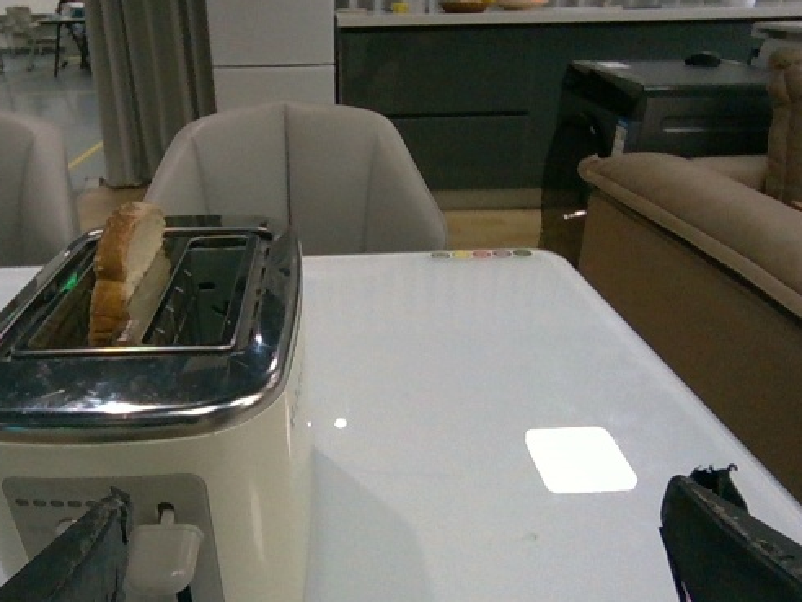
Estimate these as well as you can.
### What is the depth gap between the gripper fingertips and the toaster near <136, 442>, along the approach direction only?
4.8 inches

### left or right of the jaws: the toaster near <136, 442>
Left

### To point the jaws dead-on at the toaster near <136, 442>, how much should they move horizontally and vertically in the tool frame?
Left 3.1 inches, down 3.3 inches

